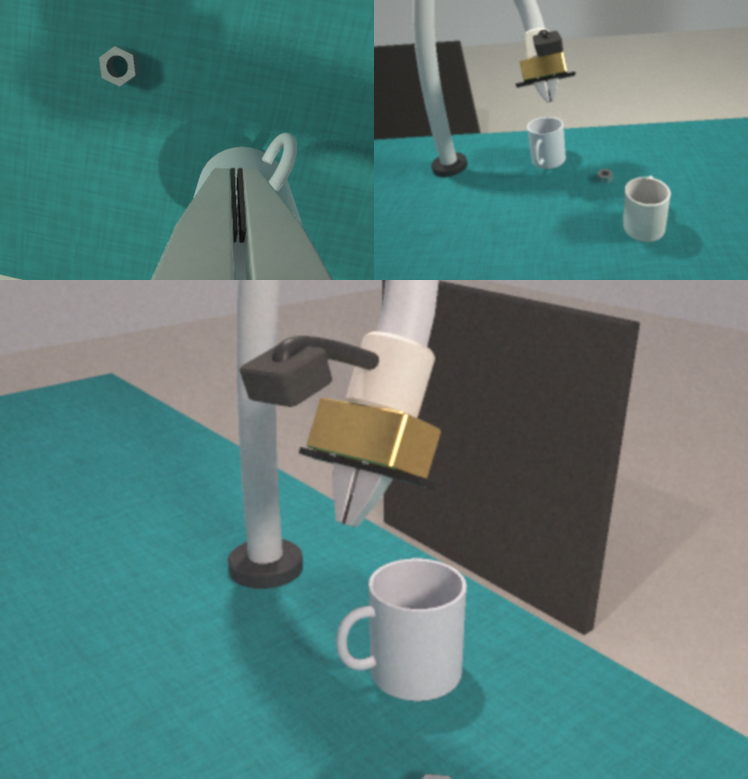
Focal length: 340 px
Estimate how far from the lens the nut near x=109, y=67 is. (Unit: metres)
Answer:
0.322 m
Estimate how far from the lens the point at x=368, y=60 is. (Unit: metres)
Answer:
0.294 m
Estimate how far from the lens the point at x=165, y=243 is. (Unit: metres)
Answer:
0.377 m
Estimate how far from the lens the point at x=30, y=7 is. (Unit: metres)
Answer:
0.328 m
